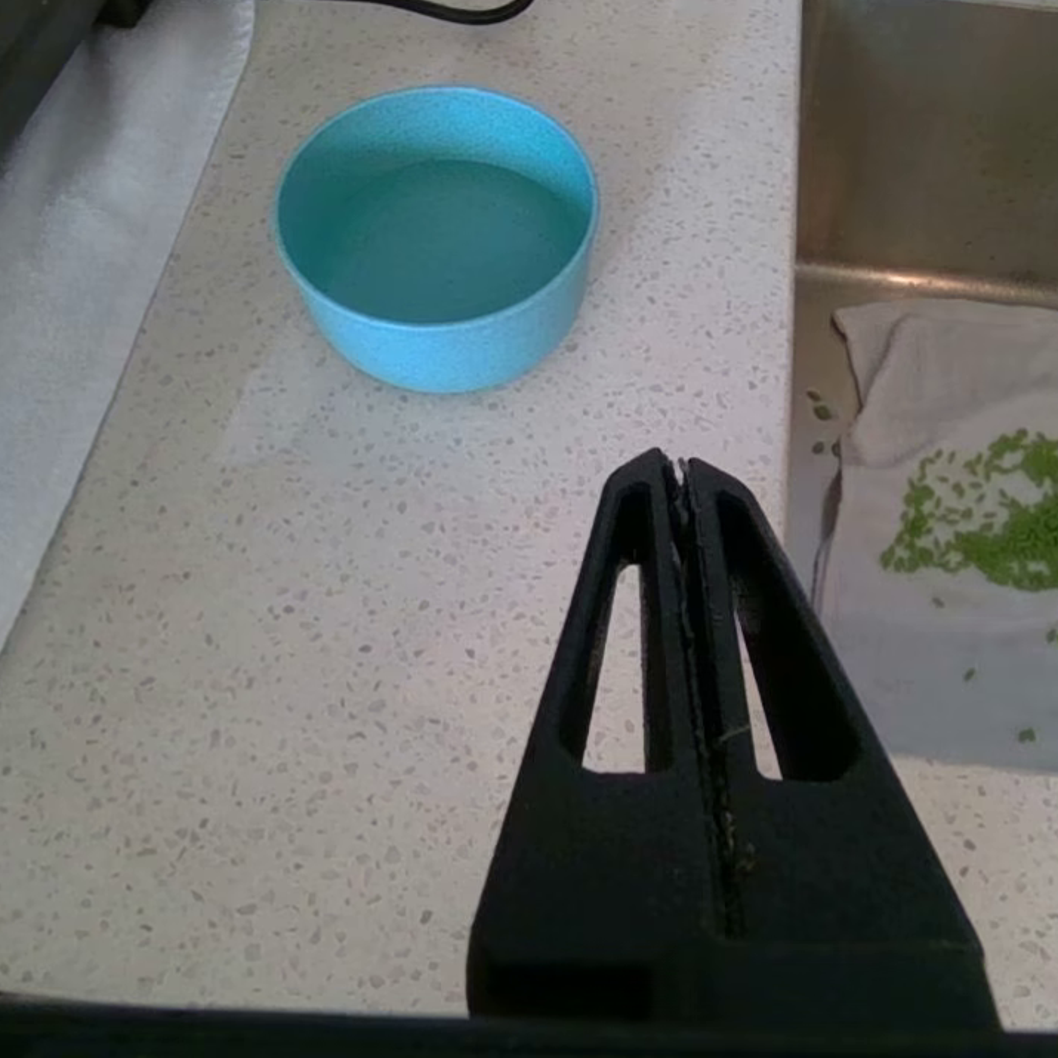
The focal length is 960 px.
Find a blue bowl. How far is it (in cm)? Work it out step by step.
Location: (435, 204)
Edges: (278, 239), (592, 239)
Apparent span = 592 - 278 = 314 px
Real span ≈ 11.4 cm
Distance = focal length × real span / apparent span = 960 × 11.4 / 314 = 34.9 cm
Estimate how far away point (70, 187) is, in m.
0.389
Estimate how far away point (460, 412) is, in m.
0.366
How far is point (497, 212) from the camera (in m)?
0.378
